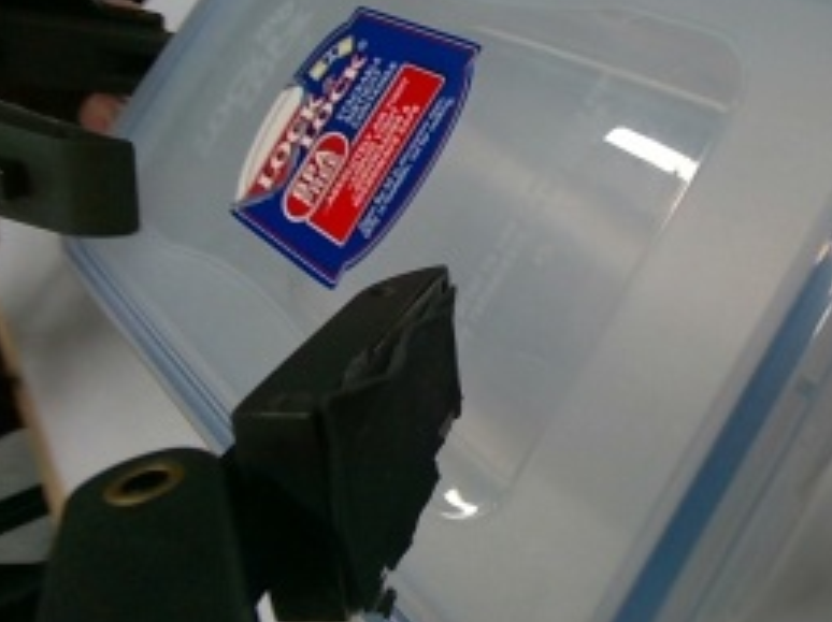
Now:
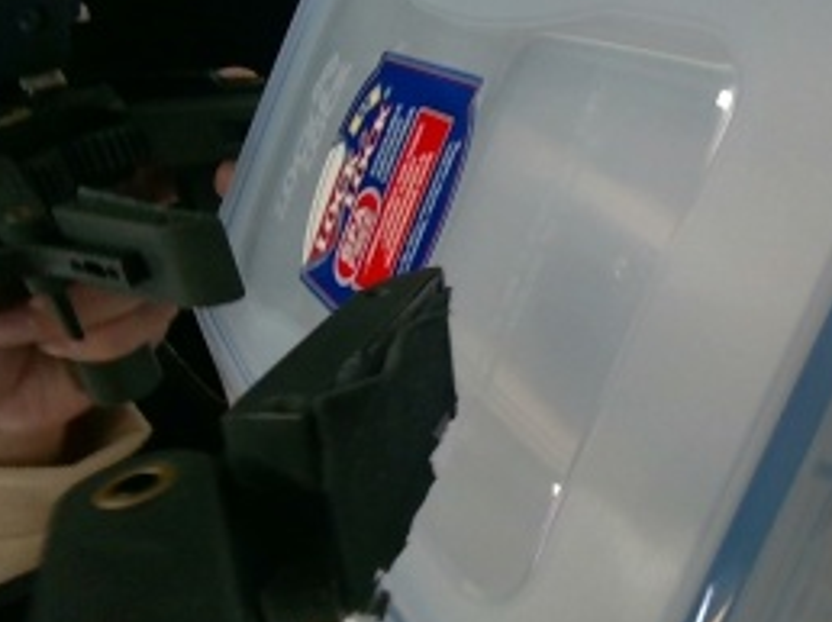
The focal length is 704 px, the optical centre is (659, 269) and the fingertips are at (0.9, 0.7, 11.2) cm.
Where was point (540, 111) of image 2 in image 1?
[538, 86]
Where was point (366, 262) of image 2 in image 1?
[327, 201]
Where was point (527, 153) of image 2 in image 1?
[527, 120]
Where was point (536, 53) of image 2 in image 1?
[538, 33]
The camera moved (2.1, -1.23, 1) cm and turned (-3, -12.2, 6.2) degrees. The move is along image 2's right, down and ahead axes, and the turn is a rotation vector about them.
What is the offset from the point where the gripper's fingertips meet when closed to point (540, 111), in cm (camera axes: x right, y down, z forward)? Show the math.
In image 1: (538, 86)
Lens distortion: small
With the camera's turn undone = (538, 86) rotated by (3, 12.2, -6.2) degrees = (667, 56)
Shift in x = 667 − 540 = 127 px
Pixels from centre = 667 − 659 = 8 px
Depth = (focal length × move right − pixels from centre × move ahead) ÷ shift = (704 × 2.1 − 8 × 1) ÷ 127 = (1478.4 − 8) ÷ 127 = 1470.4 ÷ 127 = 11.6 cm
Right of the camera = (x − centre x) × depth ÷ focal length = (540 − 659) × 11.6 ÷ 704 = -2.0 cm
Down from the camera = (y − centre y) × depth ÷ focal length = (111 − 269) × 11.6 ÷ 704 = -2.6 cm
Offset = (right, down, depth) − fingertips = (-2.0, -2.6, 11.6) − (0.9, 0.7, 11.2) = (-2.9, -3.3, 0.4) cm
Would the fingertips close on that exact spot? no
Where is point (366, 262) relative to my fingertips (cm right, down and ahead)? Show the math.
In image 1: (327, 201)
Lens distortion: small
With the camera's turn undone = (327, 201) rotated by (3, 12.2, -6.2) degrees = (488, 196)
Shift in x = 488 − 366 = 122 px
Pixels from centre = 488 − 659 = -171 px
Depth = (focal length × move right − pixels from centre × move ahead) ÷ shift = (704 × 2.1 − (-171) × 1) ÷ 122 = (1478.4 − (-171)) ÷ 122 = 1649.4 ÷ 122 = 13.5 cm
Right of the camera = (x − centre x) × depth ÷ focal length = (366 − 659) × 13.5 ÷ 704 = -5.6 cm
Down from the camera = (y − centre y) × depth ÷ focal length = (262 − 269) × 13.5 ÷ 704 = -0.1 cm
Offset = (right, down, depth) − fingertips = (-5.6, -0.1, 13.5) − (0.9, 0.7, 11.2) = (-6.5, -0.8, 2.3) cm
Would the fingertips close on that exact spot? no
